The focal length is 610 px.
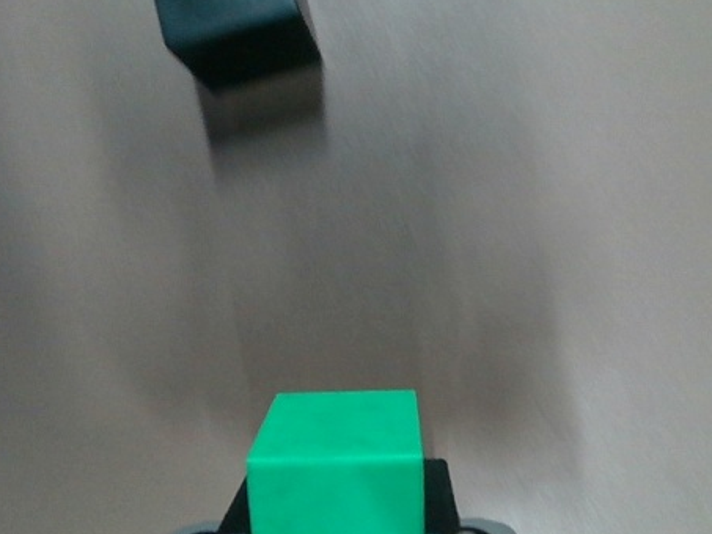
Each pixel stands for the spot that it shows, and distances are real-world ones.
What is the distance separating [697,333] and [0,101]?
218mm

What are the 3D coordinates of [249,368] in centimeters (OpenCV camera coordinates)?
(-3.1, 2.9, 17.8)

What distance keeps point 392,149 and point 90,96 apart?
0.308 feet

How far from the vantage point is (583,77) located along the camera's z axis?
17.0 cm

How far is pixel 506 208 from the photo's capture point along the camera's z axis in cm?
17.1

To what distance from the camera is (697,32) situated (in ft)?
0.545

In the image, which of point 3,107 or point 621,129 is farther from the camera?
point 3,107

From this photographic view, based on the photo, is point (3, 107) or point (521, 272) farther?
point (3, 107)

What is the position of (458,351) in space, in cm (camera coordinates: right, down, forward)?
(2.9, 2.4, 17.1)

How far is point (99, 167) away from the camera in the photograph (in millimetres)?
187

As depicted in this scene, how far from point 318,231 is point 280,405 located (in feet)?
0.177

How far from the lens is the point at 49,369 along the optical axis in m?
0.187

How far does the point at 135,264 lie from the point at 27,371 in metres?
0.047

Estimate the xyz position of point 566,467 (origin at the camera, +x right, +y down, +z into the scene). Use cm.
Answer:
(5.9, 5.6, 16.5)

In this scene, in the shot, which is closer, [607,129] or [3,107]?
[607,129]

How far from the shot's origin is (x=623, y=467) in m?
0.163

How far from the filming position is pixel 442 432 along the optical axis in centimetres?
17.0

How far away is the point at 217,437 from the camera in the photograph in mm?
179

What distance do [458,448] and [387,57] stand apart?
115 mm

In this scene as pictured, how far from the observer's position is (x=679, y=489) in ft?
0.527

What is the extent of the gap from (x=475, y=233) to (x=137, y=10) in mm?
123
